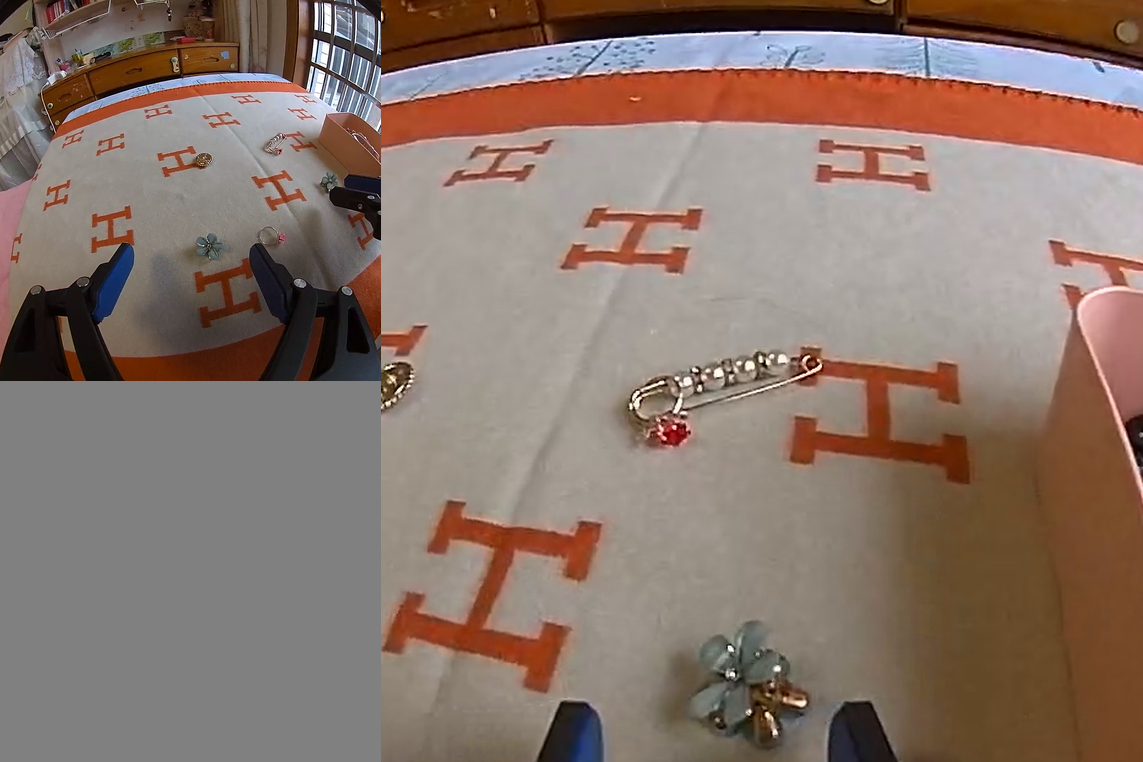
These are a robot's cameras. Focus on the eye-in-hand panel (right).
Q1. What's nearer the camera in this picture, the pink box at x=1104, y=542 or the pearl safety-pin brooch at x=718, y=391?
A1. the pink box

Q2. Tell me the distance from the viewpoint to the surface at x=634, y=277.
A2. roughly 25.1 centimeters

Q3. I want to know how far the pearl safety-pin brooch at x=718, y=391 is from the pink box at x=1104, y=542.
A3. roughly 11.2 centimeters

